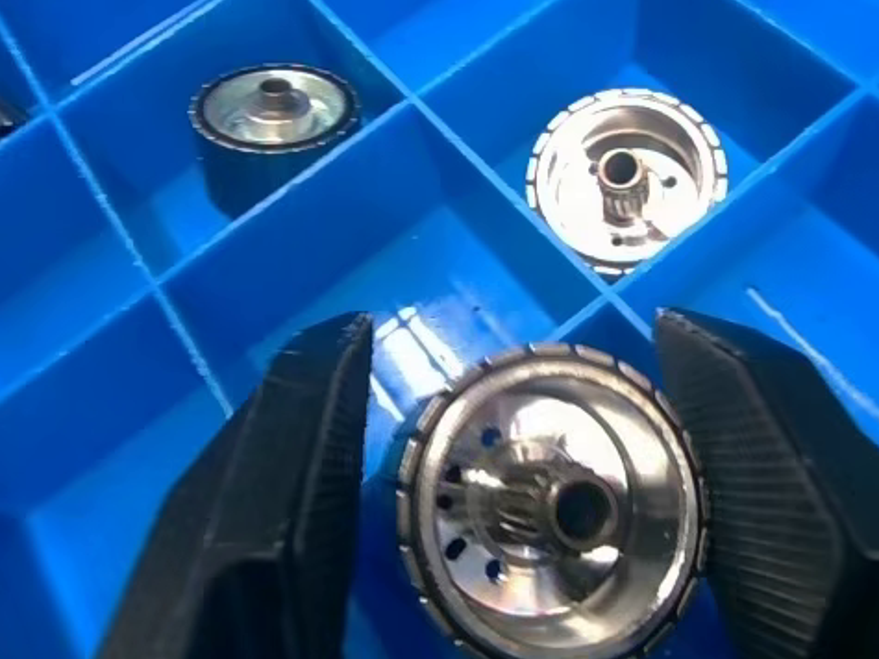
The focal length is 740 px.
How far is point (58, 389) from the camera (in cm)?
12.4
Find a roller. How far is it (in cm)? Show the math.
Location: (556, 535)
Edge pixels: (408, 567), (692, 466)
Apparent size = sqrt((692 - 408)^2 + (567 - 466)^2) = 301 px
Physical size ≈ 3.7 cm
Distance from the camera = focal length * physical size / apparent size = 740 * 3.7 / 301 = 9.1 cm
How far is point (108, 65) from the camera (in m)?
0.187
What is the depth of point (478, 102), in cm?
14.7
